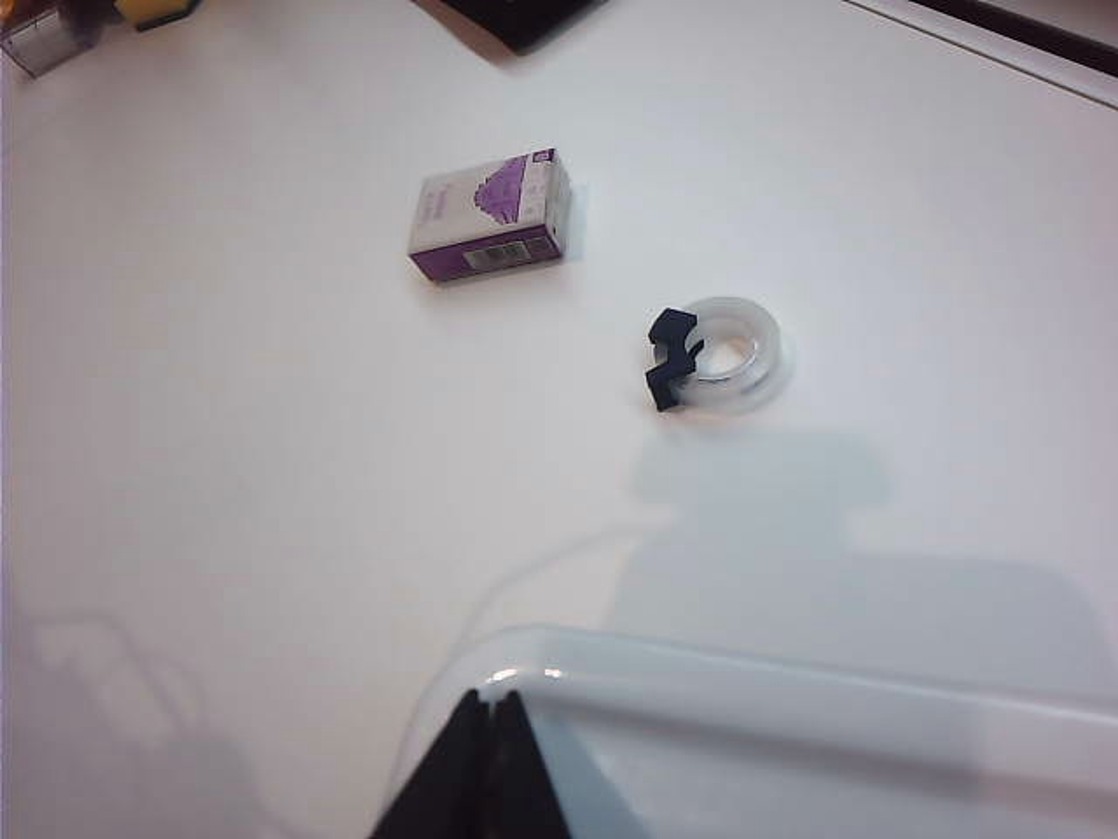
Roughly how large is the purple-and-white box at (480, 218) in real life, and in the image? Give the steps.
Actual size: about 8.2 cm
Edges: (410, 233), (571, 199)
Apparent size = sqrt((571 - 410)^2 + (233 - 199)^2) = 165 px
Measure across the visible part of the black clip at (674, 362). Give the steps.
Actual size: about 4.0 cm
Edges: (672, 407), (677, 311)
Apparent size = sqrt((677 - 672)^2 + (407 - 311)^2) = 96 px
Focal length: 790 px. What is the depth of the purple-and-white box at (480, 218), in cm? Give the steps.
Distance = focal length * actual size / apparent size = 790 * 8.2 / 165 = 39.3 cm
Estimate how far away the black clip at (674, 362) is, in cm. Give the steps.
Distance = focal length * actual size / apparent size = 790 * 4.0 / 96 = 32.9 cm
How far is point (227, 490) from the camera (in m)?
0.384
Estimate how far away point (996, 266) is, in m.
0.300
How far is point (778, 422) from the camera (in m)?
0.297
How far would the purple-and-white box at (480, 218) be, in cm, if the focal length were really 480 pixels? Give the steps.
Distance = focal length * actual size / apparent size = 480 * 8.2 / 165 = 23.9 cm
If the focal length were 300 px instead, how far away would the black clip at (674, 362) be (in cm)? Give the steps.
Distance = focal length * actual size / apparent size = 300 * 4.0 / 96 = 12.5 cm
